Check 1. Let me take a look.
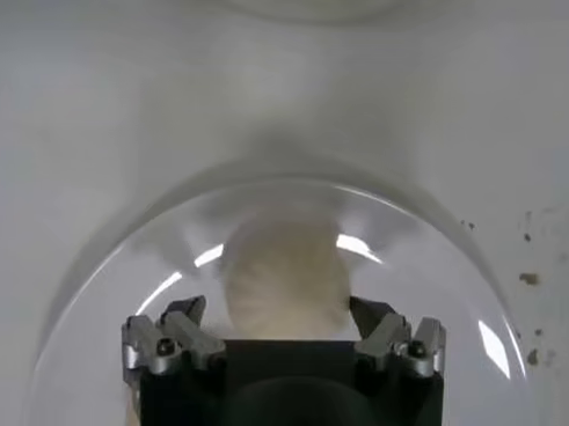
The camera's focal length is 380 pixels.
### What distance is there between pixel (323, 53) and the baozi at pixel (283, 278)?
~0.156 m

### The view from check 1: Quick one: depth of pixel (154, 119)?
~0.246 m

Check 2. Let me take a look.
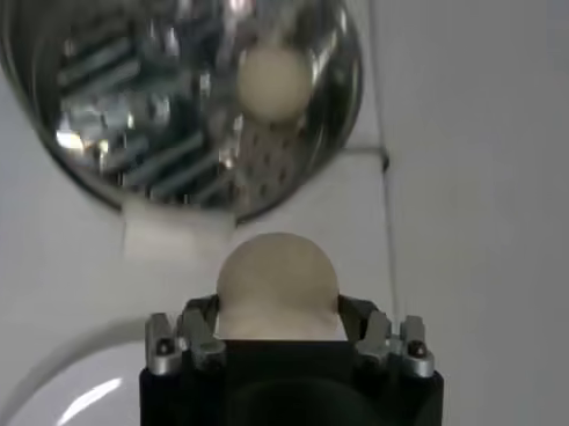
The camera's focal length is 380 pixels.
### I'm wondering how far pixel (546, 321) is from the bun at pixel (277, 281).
~0.280 m

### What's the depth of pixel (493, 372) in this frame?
~0.401 m

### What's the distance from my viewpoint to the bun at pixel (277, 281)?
~0.225 m

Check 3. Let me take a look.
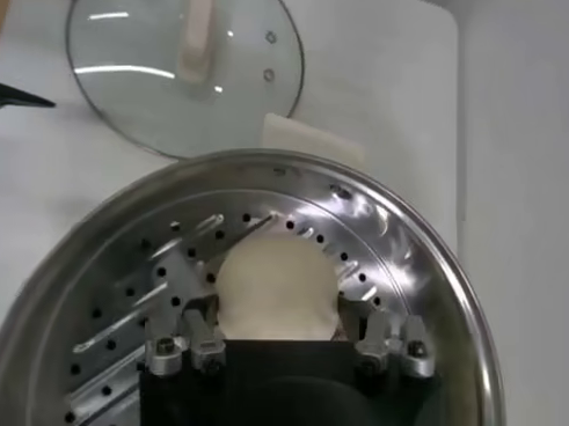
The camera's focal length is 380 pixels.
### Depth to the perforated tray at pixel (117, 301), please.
~0.247 m

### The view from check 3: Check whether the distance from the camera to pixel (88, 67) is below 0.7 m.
yes

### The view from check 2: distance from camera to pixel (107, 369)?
~0.412 m

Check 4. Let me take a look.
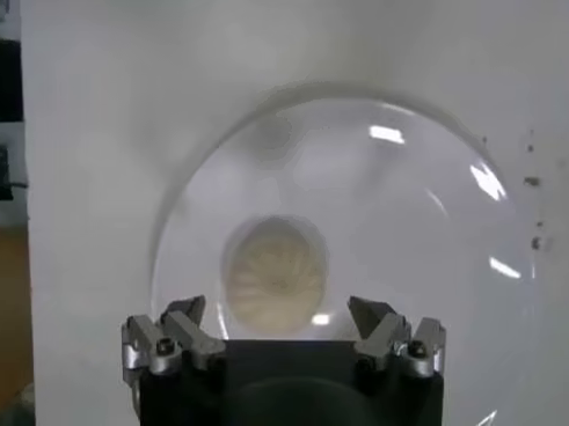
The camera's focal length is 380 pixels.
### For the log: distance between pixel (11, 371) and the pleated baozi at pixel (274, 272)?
~1.013 m

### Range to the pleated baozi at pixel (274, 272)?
~0.320 m

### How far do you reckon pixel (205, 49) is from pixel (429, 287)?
~0.283 m

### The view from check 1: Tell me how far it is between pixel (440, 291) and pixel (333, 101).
~0.148 m

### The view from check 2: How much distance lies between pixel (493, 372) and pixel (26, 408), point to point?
~0.490 m

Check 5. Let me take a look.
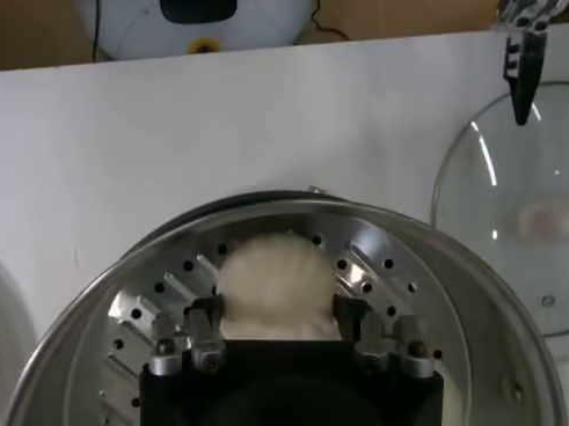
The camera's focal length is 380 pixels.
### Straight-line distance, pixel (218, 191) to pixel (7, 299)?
~0.234 m

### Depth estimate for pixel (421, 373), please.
~0.149 m

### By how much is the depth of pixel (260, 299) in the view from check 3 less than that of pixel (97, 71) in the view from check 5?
0.128 m

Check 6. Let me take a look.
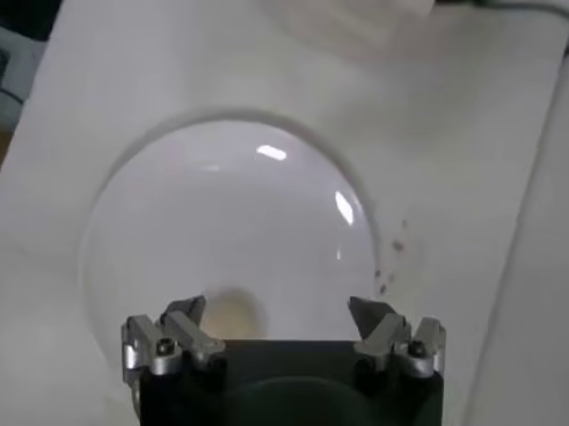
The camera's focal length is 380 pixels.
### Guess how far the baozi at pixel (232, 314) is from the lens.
~0.418 m

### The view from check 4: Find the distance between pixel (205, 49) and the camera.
~0.321 m

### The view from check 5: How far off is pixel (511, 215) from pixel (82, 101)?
~0.473 m

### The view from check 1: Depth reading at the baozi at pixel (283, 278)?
~0.247 m

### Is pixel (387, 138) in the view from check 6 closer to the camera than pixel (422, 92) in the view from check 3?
yes

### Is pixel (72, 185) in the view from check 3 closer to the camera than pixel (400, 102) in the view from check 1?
no

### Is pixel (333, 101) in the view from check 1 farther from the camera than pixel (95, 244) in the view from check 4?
no

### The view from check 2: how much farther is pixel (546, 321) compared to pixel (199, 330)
~0.194 m

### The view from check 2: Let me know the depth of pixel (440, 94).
~0.514 m

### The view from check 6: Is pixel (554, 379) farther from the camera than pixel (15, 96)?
no

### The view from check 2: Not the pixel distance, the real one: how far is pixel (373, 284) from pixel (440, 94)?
~0.278 m

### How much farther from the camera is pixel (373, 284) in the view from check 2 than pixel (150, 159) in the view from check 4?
0.254 m

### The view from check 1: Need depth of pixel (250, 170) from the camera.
~0.254 m

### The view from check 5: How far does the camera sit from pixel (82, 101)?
~0.355 m

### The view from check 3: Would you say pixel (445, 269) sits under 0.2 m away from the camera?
no

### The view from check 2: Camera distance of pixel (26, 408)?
~0.381 m

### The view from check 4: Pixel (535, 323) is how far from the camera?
~0.339 m

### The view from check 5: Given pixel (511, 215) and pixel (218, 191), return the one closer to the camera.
pixel (218, 191)

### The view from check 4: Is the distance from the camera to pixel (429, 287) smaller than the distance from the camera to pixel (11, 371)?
yes

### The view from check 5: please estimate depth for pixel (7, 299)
~0.354 m

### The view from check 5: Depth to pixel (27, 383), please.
~0.171 m

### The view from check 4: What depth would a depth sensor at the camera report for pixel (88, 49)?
~0.311 m

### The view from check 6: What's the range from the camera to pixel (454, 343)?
~0.482 m

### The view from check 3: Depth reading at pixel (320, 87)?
~0.504 m

